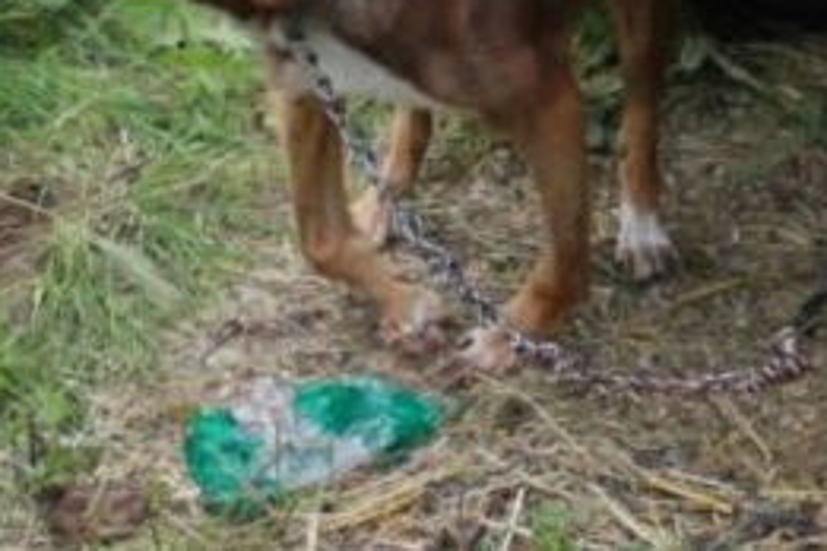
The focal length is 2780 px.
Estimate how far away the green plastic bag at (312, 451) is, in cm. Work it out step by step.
Opposite edges: (189, 480), (435, 400)
True size ≈ 39.4 cm
Size in the image = sqrt((435 - 189)^2 + (480 - 400)^2) = 259 px
Depth = focal length * true size / size in the image = 2780 * 39.4 / 259 = 422.9 cm
